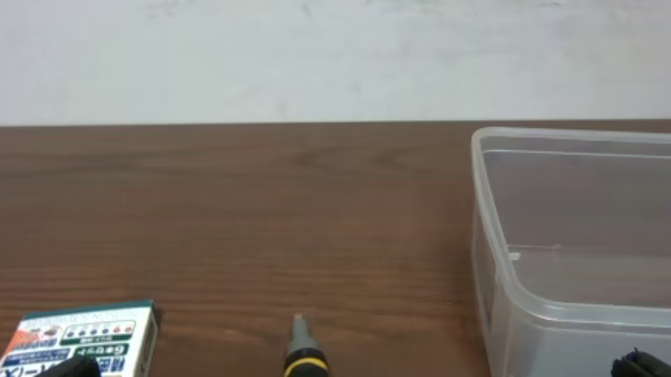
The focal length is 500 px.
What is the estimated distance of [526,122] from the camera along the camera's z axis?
610 mm

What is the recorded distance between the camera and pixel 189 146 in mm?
569

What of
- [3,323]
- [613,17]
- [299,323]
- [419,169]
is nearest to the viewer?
[299,323]

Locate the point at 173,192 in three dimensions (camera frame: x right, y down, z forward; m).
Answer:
(-0.151, 0.004, 0.483)

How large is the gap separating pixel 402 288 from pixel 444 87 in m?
0.314

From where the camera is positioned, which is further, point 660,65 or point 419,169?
point 660,65

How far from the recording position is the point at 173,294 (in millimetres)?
362

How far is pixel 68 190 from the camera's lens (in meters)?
0.490

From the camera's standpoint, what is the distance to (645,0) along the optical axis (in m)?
0.537

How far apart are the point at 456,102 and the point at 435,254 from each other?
271 mm

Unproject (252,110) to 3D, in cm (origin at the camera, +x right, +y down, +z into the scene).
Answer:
(-9.8, -9.3, 61.4)

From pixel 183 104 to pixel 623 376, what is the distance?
1.935ft

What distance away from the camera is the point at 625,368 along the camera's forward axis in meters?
0.087

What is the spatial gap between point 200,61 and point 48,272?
29.4 centimetres

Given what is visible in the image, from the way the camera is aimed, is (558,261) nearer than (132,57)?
Yes

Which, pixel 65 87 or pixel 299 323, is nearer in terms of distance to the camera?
pixel 299 323

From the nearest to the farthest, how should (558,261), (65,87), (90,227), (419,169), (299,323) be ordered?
(299,323), (558,261), (90,227), (419,169), (65,87)

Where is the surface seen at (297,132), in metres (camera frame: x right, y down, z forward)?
(-0.043, -0.066, 0.598)

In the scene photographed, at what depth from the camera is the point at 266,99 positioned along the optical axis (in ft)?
1.991

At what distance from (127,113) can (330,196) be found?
0.302m

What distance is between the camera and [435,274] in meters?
0.372

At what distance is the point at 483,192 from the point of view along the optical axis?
0.945 ft

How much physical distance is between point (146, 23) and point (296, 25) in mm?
163
